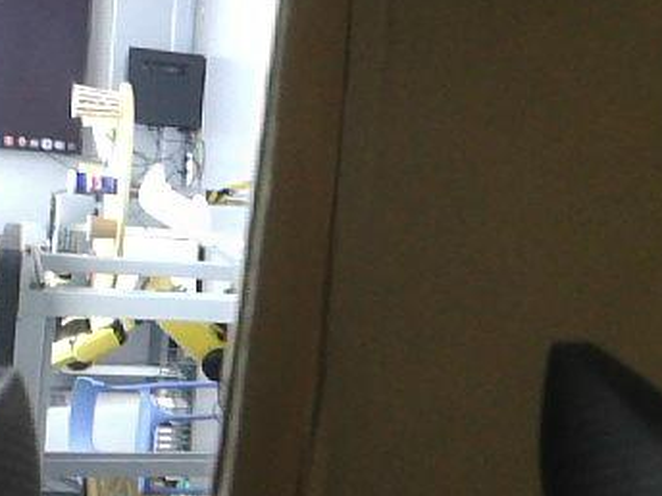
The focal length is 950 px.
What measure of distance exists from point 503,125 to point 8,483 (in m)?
0.098

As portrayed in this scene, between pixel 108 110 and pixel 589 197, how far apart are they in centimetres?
385.1

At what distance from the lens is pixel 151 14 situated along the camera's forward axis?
530.1cm

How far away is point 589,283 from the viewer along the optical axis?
166 mm

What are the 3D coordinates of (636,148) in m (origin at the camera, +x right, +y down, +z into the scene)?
(0.054, -0.018, 0.171)

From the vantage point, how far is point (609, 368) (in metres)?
0.111

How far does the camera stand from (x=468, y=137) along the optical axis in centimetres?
16.2

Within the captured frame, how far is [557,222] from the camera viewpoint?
6.50 inches

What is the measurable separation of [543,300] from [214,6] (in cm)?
533.1

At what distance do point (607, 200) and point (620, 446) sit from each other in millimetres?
77

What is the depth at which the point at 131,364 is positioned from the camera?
4.957 metres

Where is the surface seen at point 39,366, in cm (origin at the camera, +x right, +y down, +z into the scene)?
(-55.1, 22.4, 179.7)

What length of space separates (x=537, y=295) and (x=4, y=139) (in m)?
5.371

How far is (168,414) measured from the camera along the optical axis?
4.261 metres

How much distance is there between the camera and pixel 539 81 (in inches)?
6.56

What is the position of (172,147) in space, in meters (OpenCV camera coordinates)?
(-0.915, -0.583, 5.416)

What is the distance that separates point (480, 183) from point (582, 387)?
0.059 m

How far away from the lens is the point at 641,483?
95mm
